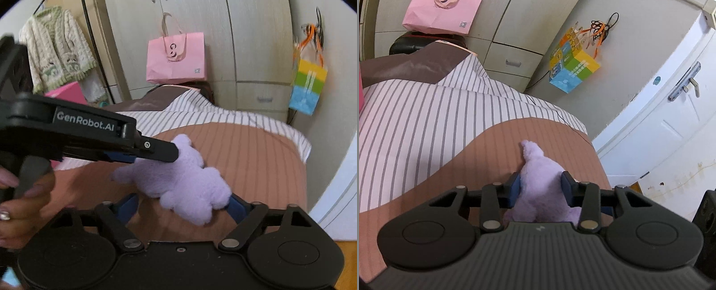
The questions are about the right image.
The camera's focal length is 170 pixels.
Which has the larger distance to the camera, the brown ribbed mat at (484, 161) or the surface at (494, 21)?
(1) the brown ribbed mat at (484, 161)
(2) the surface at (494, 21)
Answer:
2
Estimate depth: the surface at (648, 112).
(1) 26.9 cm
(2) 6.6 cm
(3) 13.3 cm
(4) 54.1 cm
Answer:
4
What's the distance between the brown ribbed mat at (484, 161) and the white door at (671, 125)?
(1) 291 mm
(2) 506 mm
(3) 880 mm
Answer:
3
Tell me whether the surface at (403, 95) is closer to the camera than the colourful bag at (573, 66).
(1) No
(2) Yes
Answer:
2
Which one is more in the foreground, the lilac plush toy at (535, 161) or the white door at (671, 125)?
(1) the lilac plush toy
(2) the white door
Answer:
1
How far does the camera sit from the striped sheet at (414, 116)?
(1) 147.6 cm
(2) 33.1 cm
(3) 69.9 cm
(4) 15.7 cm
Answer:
4
